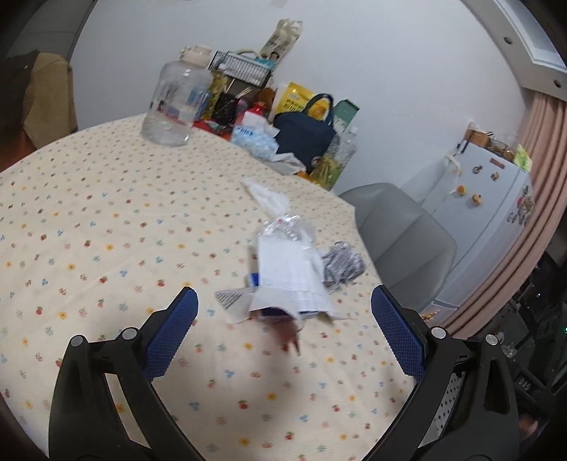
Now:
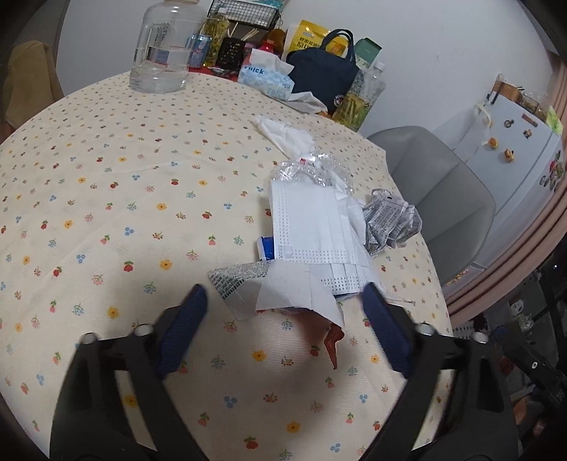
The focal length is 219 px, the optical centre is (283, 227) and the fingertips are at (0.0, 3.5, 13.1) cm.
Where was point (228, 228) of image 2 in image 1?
[227, 265]
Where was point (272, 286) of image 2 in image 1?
[260, 300]
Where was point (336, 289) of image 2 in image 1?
[299, 307]
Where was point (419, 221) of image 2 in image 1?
[365, 264]
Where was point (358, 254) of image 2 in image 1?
[316, 286]
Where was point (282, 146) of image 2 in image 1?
[265, 207]
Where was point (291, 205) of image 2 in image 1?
[271, 252]
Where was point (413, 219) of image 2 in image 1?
[358, 263]
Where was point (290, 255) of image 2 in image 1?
[270, 284]
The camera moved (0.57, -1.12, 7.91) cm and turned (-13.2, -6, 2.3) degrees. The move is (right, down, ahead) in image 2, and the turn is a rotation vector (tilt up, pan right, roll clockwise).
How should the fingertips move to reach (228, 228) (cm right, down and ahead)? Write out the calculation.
In image 1: (227, 265)
Lens distortion: small
Without the rotation = (227, 265) rotated by (13.2, 6, -2.3) degrees = (252, 216)
Disparity in x = 252 - 228 = 24 px
Pixels from centre = 252 - 283 = -31 px
Depth = (focal length * move right - pixels from centre * move ahead) / disparity = (219 * 0.57 - (-31) * 7.91) / 24 = (124.83 - (-245.21)) / 24 = 370.04 / 24 = 15.4 cm
Right of the camera = (x - centre x) * depth / focal length = (228 - 283) * 15.4 / 219 = -3.9 cm
Down from the camera = (y - centre y) * depth / focal length = (228 - 227) * 15.4 / 219 = 0.1 cm
Offset = (right, down, depth) - fingertips = (-3.9, 0.1, 15.4) - (0.0, 3.5, 13.1) = (-3.9, -3.4, 2.3) cm
Is that point where the fingertips would close? no
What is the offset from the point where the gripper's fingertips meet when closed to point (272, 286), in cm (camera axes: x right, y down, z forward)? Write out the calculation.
In image 1: (260, 300)
Lens distortion: too large to triangulate
Depth by eye: about 10.3 cm
Right of the camera = (x - centre x) * depth / focal length = (272 - 283) * 10.3 / 219 = -0.5 cm
Down from the camera = (y - centre y) * depth / focal length = (286 - 227) * 10.3 / 219 = 2.8 cm
Offset = (right, down, depth) - fingertips = (-0.5, 2.8, 10.3) - (0.0, 3.5, 13.1) = (-0.5, -0.7, -2.8) cm
Is that point where the fingertips would close? maybe
